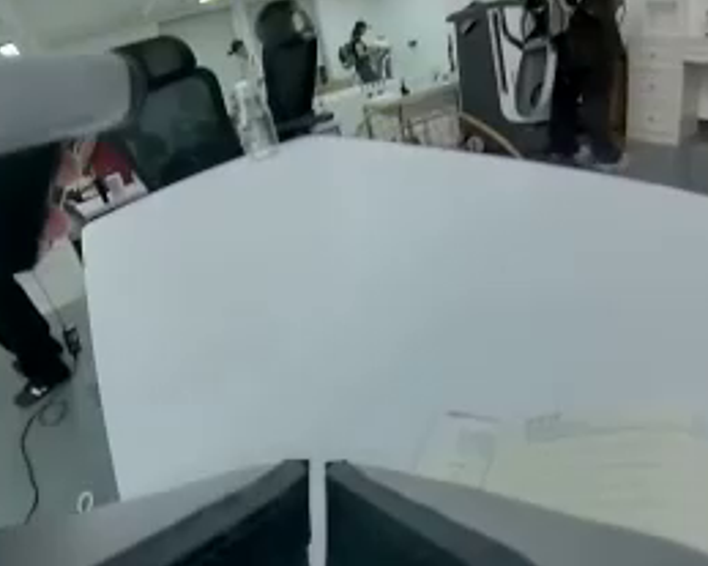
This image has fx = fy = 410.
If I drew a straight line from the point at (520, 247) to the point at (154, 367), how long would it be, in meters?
0.357m

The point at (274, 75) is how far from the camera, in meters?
1.360m

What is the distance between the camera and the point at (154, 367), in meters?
0.333m

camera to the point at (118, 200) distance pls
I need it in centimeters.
204.6cm

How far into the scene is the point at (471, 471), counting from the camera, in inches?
8.2in

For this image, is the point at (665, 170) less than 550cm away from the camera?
yes

